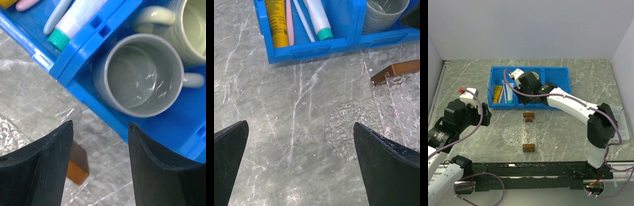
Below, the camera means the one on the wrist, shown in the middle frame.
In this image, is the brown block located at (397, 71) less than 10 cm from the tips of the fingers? no
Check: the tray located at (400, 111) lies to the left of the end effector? no
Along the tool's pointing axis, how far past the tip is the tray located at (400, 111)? around 0.148 m
